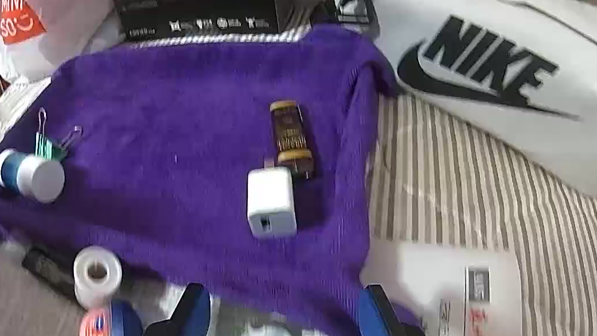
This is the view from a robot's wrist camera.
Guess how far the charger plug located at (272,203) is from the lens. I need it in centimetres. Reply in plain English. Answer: In camera coordinates, the charger plug located at (272,203) has a depth of 19.1cm.
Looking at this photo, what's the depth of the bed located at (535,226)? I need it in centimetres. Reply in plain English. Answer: The bed located at (535,226) appears at a camera distance of 19.7cm.
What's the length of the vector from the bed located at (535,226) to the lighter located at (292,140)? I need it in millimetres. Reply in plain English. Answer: The 3D distance between the bed located at (535,226) and the lighter located at (292,140) comes to 183mm.
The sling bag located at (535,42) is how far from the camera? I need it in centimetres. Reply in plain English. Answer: From the viewpoint of this photo, the sling bag located at (535,42) is 16.3cm away.
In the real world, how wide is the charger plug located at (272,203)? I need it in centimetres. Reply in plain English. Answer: The charger plug located at (272,203) measures 2.6cm across.
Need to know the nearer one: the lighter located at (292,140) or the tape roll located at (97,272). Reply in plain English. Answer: Between the lighter located at (292,140) and the tape roll located at (97,272), the one that comes first in depth is the tape roll.
